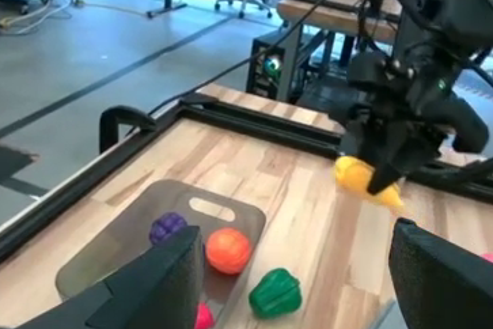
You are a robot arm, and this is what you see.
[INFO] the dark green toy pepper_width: 5.2cm
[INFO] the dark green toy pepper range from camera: 44.8cm
